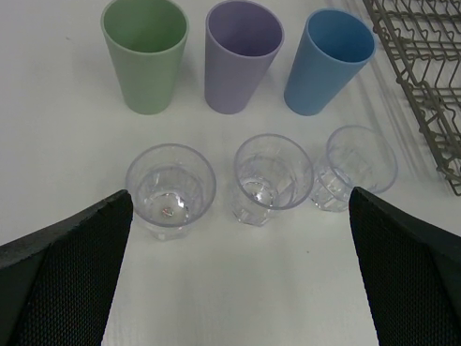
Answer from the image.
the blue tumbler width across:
7.5 centimetres.
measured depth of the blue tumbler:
40.3 centimetres.
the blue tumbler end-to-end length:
13.9 centimetres.
